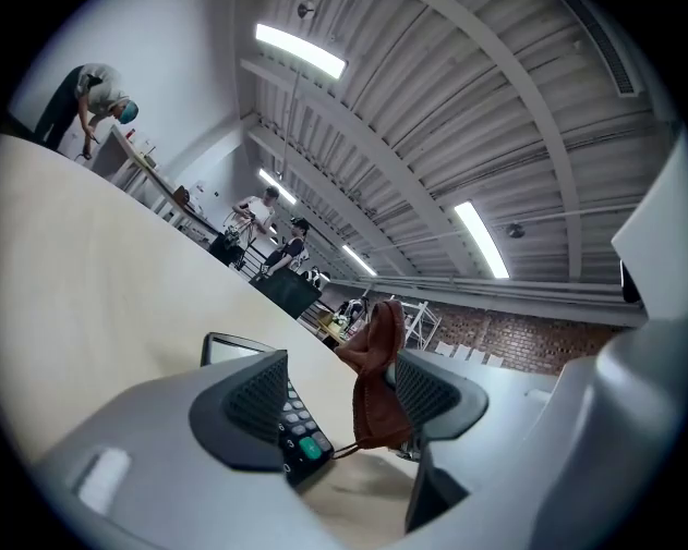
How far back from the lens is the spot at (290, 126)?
Estimated at 241.3 cm.
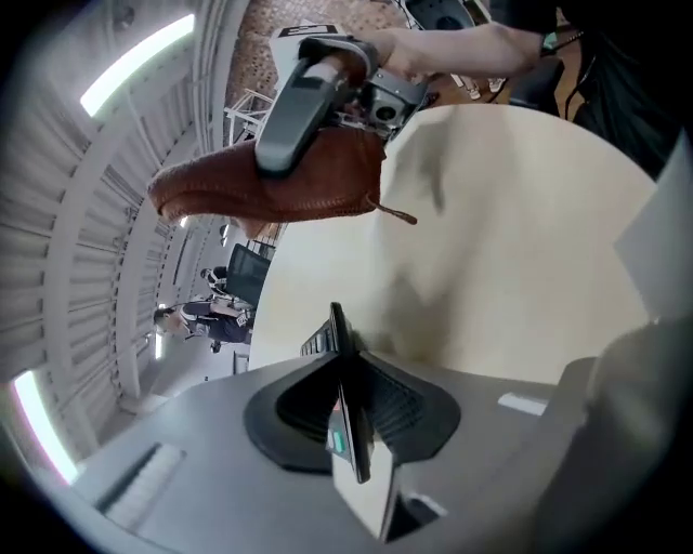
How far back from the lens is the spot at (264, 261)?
Estimated at 115.8 cm.
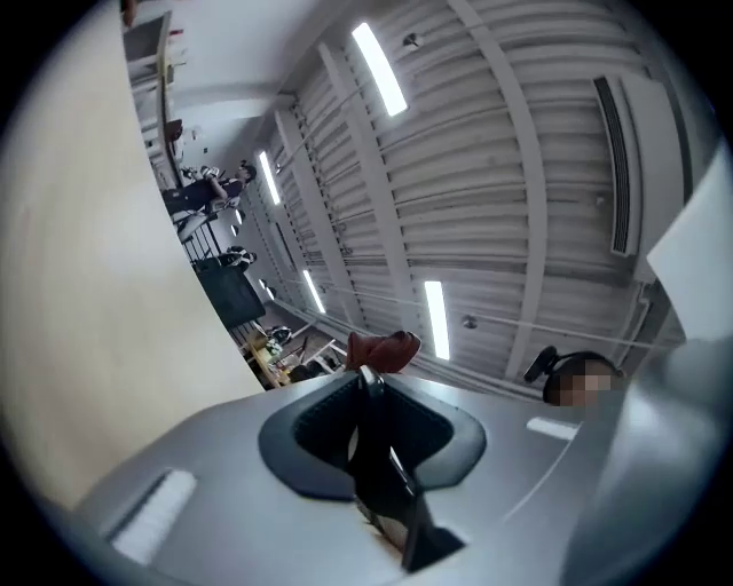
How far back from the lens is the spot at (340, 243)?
Estimated at 355.7 cm.
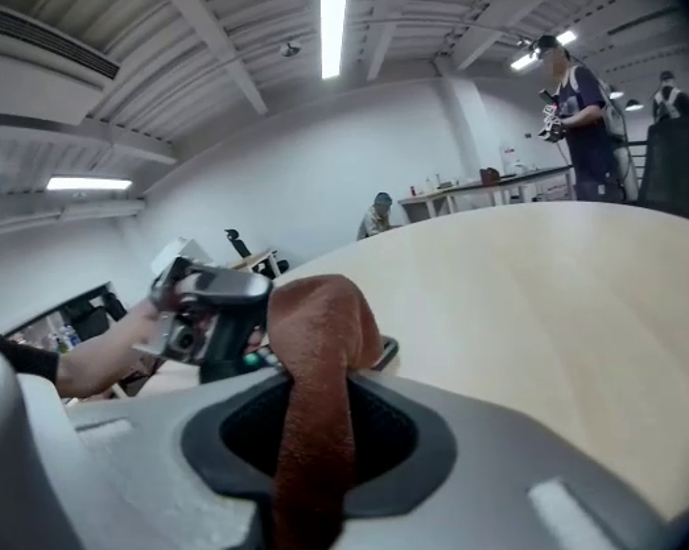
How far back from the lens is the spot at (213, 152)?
Estimated at 257.3 cm.
